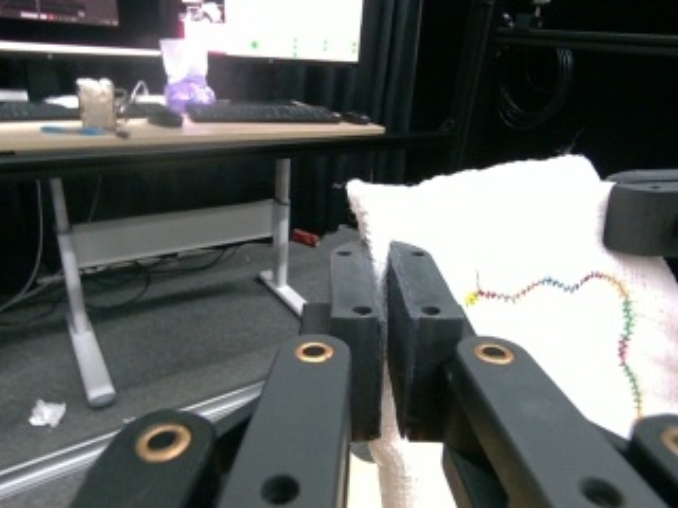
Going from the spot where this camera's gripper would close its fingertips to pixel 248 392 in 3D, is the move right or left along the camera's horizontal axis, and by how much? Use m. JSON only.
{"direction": "left", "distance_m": 0.272}

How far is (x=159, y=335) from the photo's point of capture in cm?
157.1

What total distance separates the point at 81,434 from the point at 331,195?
1597mm

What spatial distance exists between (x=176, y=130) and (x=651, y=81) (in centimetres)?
113.0

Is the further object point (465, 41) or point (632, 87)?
point (465, 41)

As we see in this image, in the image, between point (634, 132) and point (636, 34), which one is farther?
point (634, 132)

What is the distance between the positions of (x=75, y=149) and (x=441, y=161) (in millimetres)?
1007

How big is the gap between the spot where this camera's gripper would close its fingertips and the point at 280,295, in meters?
1.75

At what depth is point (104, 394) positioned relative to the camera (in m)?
1.24

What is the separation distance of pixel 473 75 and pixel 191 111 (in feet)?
2.59

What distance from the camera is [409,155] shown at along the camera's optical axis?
4.967 ft

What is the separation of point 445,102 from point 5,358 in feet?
5.09

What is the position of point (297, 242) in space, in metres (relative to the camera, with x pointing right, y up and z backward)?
(-0.215, 0.060, -2.375)

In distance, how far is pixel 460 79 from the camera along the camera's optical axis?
1.33 metres

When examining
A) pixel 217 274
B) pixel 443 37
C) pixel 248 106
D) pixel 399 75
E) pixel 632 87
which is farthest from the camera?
pixel 399 75

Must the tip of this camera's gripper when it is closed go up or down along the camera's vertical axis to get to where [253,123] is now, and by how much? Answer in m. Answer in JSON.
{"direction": "up", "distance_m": 0.371}

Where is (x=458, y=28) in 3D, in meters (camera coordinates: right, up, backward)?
(0.328, 0.619, -1.262)

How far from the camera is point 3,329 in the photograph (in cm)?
152.0

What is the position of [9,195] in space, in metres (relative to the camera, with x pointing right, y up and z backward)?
(-1.146, 0.203, -1.567)

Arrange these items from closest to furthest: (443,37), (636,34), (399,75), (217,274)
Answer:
1. (636,34)
2. (443,37)
3. (217,274)
4. (399,75)

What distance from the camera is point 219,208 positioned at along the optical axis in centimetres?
165.7

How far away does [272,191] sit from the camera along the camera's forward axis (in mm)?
2203

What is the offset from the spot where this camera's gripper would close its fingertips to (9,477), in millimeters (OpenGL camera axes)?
(-760, -503, -913)

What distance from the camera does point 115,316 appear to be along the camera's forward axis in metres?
1.65

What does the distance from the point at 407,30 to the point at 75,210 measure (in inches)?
67.13

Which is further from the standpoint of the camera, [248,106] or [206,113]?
[248,106]

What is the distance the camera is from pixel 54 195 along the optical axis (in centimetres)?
129.4
